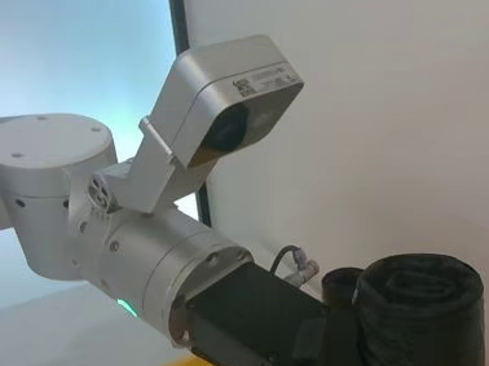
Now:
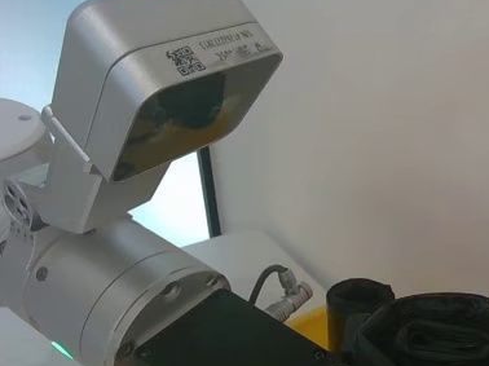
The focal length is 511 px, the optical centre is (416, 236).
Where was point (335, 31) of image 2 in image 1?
[324, 57]
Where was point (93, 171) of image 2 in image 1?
[173, 161]
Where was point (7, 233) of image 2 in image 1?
[87, 216]
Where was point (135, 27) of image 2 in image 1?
[214, 67]
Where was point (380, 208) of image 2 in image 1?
[367, 212]
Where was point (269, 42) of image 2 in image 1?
[295, 74]
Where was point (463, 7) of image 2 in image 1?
[434, 38]
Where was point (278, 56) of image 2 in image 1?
[301, 84]
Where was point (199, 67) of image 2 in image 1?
[252, 92]
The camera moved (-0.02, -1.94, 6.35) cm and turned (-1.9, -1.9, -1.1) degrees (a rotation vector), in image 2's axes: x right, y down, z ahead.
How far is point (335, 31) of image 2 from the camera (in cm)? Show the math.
Same point in image 1: (324, 57)
Lens distortion: small
With the camera's turn undone = (324, 57) rotated by (1.9, 1.9, 1.1) degrees = (344, 37)
Parallax in x = 344 − 335 = 9 px, too small to triangulate
Estimated depth ≈ 47.1 cm
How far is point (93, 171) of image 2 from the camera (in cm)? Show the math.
Same point in image 1: (173, 161)
Lens distortion: small
With the camera's turn undone = (173, 161) rotated by (1.9, 1.9, 1.1) degrees = (194, 140)
Parallax in x = 194 − 93 = 101 px
Pixels from centre = 194 − 416 = -222 px
Depth = (focal length × move right − pixels from centre × move ahead) / parallax = (511 × (-0.02) − (-222) × 6.35) / 101 = (-10.22 − (-1409.7)) / 101 = 1399.48 / 101 = 13.9 cm
